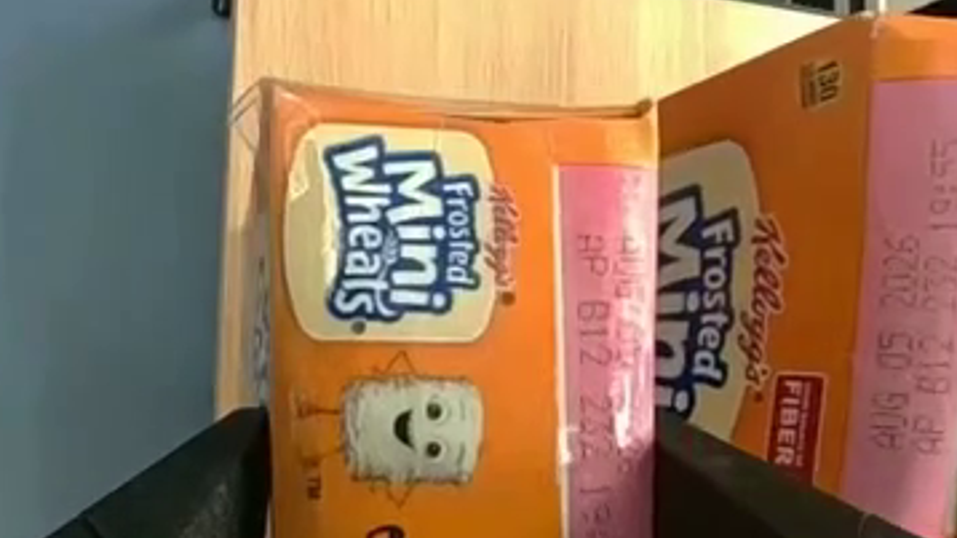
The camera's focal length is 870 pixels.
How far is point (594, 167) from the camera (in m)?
0.091
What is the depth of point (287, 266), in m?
0.086
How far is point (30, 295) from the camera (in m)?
0.234
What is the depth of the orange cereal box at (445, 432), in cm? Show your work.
True size ≈ 3.9 cm
Edge pixels: (274, 432), (650, 432)
Size in the image = 650 - 274 = 376 px
Depth = focal length × true size / size in the image = 870 × 3.9 / 376 = 9.0 cm
